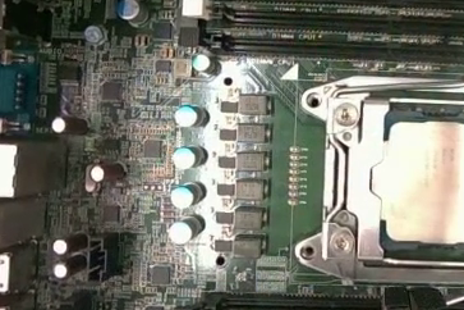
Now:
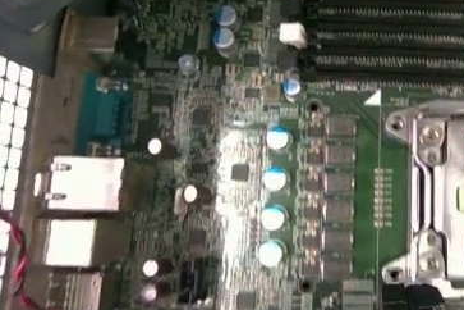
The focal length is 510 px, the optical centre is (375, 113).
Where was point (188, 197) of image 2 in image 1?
[96, 177]
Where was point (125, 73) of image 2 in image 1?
[29, 45]
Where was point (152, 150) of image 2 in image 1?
[57, 129]
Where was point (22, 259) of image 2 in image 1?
out of view
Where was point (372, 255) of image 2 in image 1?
[286, 233]
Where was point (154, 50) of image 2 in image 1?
[59, 19]
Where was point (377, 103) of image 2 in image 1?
[294, 77]
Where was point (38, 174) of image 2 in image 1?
out of view
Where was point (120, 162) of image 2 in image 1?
[13, 148]
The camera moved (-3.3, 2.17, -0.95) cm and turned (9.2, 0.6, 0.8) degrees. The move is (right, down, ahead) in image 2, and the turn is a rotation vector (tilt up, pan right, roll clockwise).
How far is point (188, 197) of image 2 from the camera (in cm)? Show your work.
In image 1: (96, 177)
Lens distortion: small
Without the rotation = (96, 177) rotated by (-9.2, -0.6, -0.8) degrees = (81, 267)
Disparity in x = 81 - 188 = -107 px
Pixels from centre = 81 - 375 = -294 px
Depth = (focal length · move right - pixels from centre · move ahead) / disparity = (510 · (-3.3) - (-294) · (-0.95)) / (-107) = (-1683 - 279.3) / (-107) = -1962.3 / (-107) = 18.3 cm
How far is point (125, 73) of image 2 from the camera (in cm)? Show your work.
In image 1: (29, 45)
Lens distortion: too large to triangulate
Depth by eye ≈ 19.4 cm
